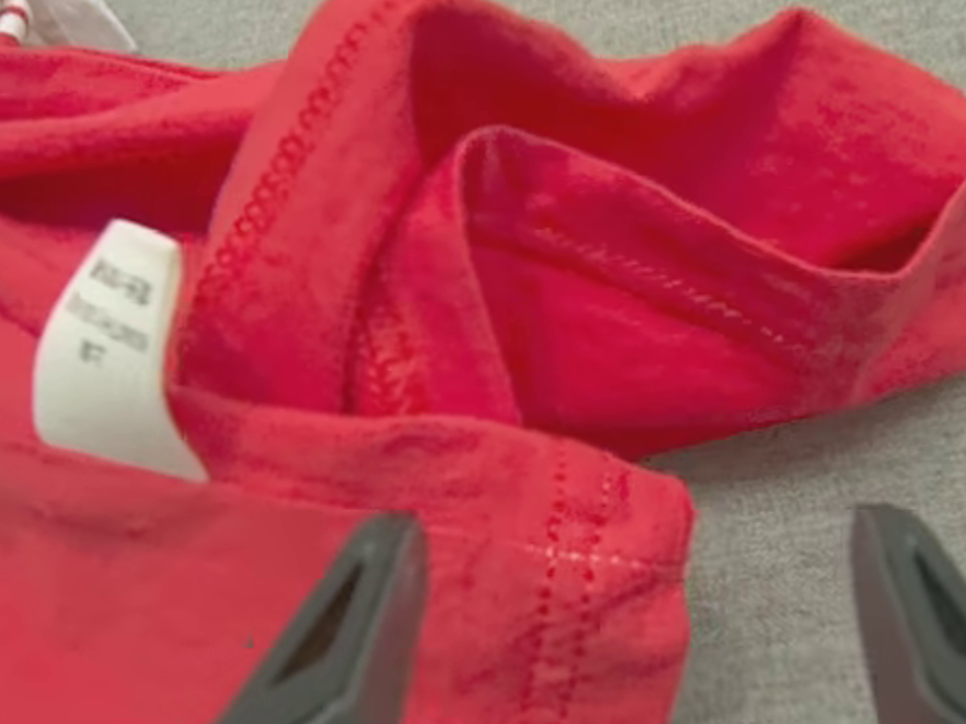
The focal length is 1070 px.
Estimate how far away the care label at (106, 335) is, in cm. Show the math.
True size ≈ 2.7 cm
Edge pixels: (96, 241), (121, 463)
Size in the image = sqrt((121 - 96)^2 + (463 - 241)^2) = 223 px
Depth = focal length * true size / size in the image = 1070 * 2.7 / 223 = 13.0 cm
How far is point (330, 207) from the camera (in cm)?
13.0
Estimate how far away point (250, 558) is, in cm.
13.3
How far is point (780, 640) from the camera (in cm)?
16.0
